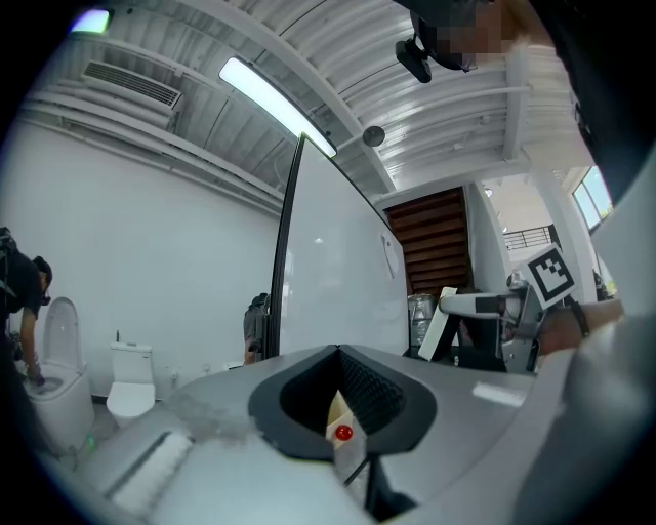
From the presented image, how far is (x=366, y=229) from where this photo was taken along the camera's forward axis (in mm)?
699

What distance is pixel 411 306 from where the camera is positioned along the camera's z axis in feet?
8.03

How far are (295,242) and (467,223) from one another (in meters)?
3.19

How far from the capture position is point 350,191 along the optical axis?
630mm

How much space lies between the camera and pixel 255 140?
1.42 m

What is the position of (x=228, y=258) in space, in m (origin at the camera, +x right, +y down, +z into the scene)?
(-1.288, -0.074, 1.713)

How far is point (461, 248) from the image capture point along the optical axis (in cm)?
236.3

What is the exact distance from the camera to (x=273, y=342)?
255mm

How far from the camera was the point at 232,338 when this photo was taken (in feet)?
5.11

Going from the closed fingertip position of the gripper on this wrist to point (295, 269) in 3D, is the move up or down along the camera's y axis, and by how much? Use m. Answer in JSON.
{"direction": "up", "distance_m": 0.044}

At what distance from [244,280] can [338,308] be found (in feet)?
5.96

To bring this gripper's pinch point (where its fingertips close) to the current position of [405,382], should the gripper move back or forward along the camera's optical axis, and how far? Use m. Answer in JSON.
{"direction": "back", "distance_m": 0.054}

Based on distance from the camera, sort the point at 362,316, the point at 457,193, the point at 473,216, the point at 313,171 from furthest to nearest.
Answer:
the point at 473,216 → the point at 457,193 → the point at 362,316 → the point at 313,171

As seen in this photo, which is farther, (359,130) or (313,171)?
(359,130)

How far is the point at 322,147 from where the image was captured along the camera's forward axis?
1.22 meters

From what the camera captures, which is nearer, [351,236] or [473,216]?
[351,236]

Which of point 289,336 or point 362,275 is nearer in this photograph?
point 289,336

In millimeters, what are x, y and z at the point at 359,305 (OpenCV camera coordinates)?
(98, 144, 536)

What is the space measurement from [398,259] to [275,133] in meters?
1.84

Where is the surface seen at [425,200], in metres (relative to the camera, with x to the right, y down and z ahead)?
(1.429, -0.980, 2.039)

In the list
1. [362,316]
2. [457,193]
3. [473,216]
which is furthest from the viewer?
[473,216]

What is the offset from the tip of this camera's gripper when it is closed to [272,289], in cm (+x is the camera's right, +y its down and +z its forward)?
(-12.1, -0.6, 17.2)

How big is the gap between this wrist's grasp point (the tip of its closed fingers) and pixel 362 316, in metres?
0.46

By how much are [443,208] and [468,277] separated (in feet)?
5.25

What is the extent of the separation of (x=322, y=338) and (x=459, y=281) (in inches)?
141.74

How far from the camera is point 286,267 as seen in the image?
0.31 meters

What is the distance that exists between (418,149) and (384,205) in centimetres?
88.6
